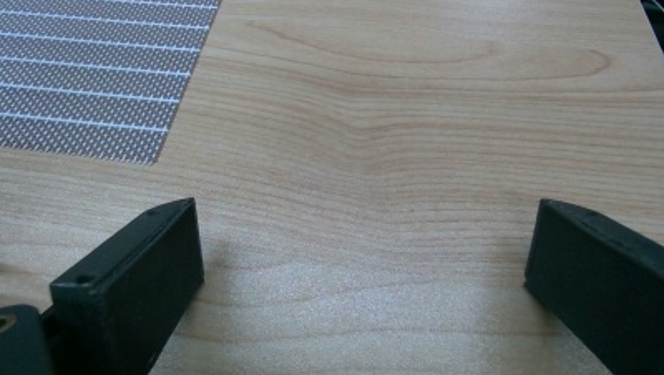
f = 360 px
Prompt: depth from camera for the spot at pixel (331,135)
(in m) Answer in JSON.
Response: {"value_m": 0.120}

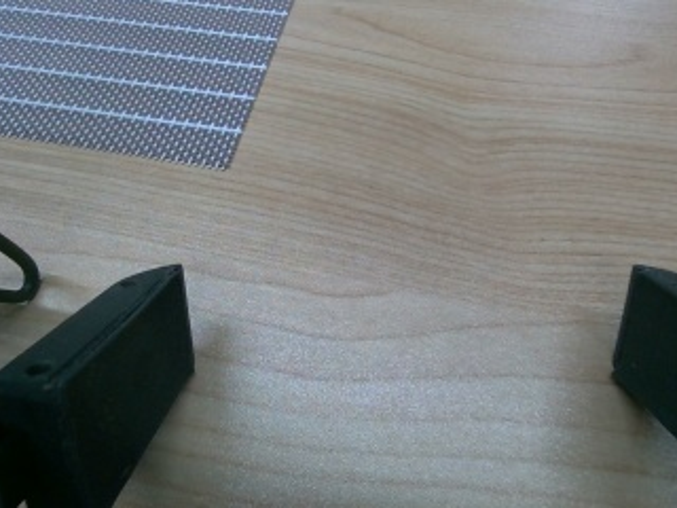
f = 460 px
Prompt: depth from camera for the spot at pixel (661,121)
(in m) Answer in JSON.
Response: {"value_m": 0.125}

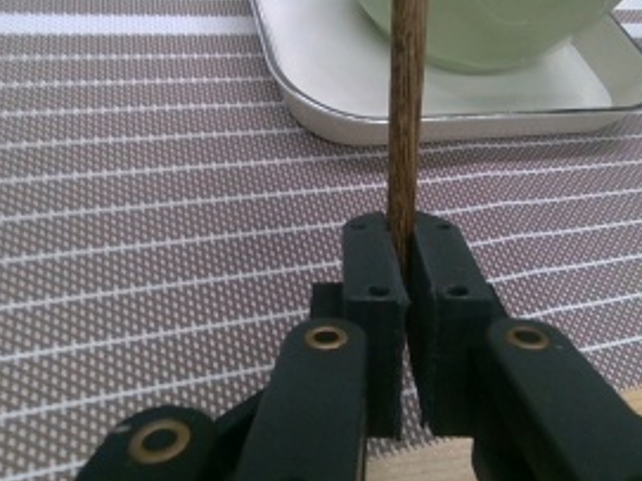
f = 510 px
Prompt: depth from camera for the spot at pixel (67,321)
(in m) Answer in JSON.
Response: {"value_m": 0.123}

